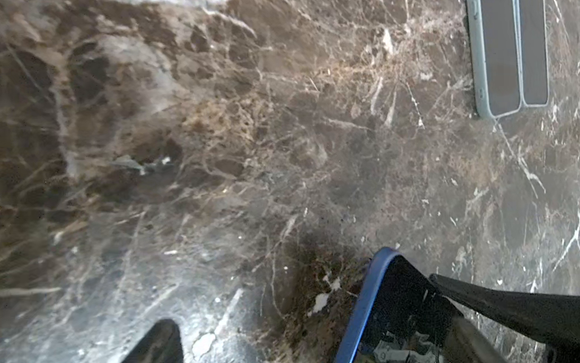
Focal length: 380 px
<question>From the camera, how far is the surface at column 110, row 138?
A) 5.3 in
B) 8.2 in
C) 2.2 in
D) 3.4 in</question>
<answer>A</answer>
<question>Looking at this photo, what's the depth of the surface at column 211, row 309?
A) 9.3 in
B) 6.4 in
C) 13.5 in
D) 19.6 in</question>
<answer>B</answer>
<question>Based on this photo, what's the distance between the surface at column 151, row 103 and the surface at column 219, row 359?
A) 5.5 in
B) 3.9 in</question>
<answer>B</answer>
